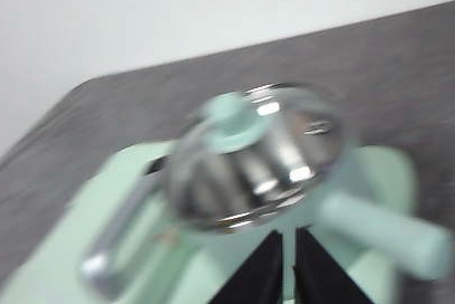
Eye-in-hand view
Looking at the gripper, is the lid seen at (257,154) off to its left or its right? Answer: Left
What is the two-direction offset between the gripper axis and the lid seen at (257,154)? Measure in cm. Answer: Left: 2.2 cm, down: 7.8 cm
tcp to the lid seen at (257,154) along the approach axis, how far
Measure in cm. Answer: 22.5 cm
